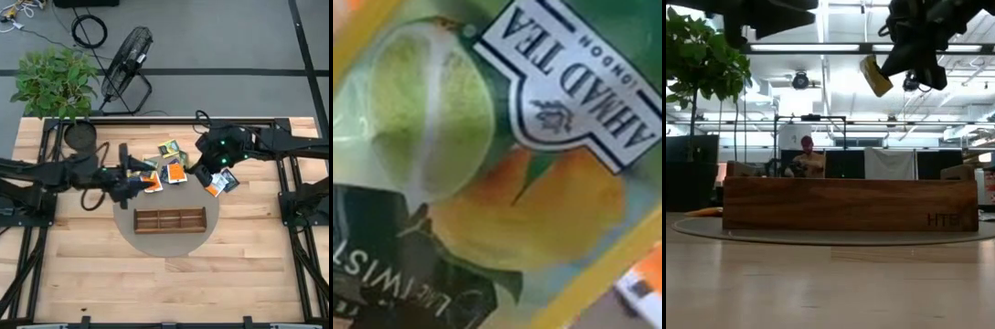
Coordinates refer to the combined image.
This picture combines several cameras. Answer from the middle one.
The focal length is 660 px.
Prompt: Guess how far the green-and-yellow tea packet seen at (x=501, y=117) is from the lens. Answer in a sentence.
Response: The green-and-yellow tea packet seen at (x=501, y=117) has a depth from the camera of 10.1 centimeters.

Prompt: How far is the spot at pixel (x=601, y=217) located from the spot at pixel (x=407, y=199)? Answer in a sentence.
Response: Going straight from the spot at pixel (x=601, y=217) to the spot at pixel (x=407, y=199) covers 3.1 centimeters.

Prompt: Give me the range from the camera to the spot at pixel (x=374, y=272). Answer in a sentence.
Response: Relative to the camera, the spot at pixel (x=374, y=272) sits at a depth of 10.1 centimeters.

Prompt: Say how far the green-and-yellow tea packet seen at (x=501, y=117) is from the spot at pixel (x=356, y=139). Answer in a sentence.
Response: The green-and-yellow tea packet seen at (x=501, y=117) and the spot at pixel (x=356, y=139) sit about 2.2 centimeters from each other.

